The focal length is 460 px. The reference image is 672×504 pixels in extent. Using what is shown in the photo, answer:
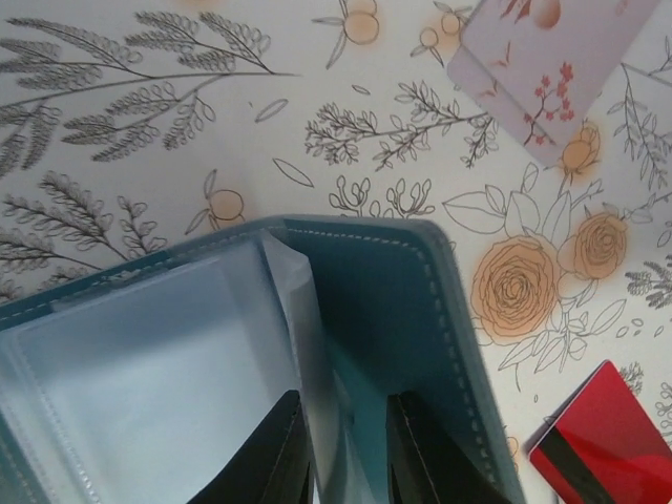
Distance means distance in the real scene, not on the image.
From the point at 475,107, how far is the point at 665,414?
0.168 m

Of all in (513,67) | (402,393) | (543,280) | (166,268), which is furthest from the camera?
(543,280)

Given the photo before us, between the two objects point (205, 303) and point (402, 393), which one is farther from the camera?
point (205, 303)

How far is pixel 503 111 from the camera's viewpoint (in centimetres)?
15.2

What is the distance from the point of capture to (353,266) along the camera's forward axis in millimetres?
96

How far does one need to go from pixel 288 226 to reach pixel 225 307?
3.0 centimetres

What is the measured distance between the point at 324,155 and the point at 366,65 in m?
0.030

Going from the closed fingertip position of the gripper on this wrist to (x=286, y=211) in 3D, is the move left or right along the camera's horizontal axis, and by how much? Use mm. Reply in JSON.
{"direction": "left", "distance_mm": 18}

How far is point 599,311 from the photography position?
0.180 m

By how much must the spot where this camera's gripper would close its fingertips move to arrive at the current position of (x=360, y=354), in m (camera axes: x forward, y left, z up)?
(0.007, -0.002, 0.011)

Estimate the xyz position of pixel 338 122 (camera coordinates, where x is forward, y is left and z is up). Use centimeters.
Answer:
(13.6, -0.1, 3.9)

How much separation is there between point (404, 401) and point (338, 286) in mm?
30

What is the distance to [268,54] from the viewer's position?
12.7 cm

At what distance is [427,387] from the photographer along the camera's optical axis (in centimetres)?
8.4

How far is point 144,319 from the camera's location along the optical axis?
12.7 centimetres

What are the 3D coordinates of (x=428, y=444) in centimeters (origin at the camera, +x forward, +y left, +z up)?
(6.7, -1.4, -2.9)

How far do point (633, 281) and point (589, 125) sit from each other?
68 mm

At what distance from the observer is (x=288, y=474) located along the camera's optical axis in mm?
72

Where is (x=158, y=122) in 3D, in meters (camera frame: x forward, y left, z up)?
(0.122, 0.048, 0.035)

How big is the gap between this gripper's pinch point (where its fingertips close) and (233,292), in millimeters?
53

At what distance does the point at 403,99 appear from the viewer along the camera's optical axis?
141mm

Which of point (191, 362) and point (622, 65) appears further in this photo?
point (622, 65)

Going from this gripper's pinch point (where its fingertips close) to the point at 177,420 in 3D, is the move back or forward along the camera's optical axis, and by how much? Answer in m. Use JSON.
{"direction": "forward", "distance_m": 0.039}

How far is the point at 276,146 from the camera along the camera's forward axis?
0.434 ft

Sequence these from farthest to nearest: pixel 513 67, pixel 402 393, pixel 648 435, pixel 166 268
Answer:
pixel 648 435, pixel 513 67, pixel 166 268, pixel 402 393

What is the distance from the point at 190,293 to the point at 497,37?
125mm

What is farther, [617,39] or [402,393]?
[617,39]
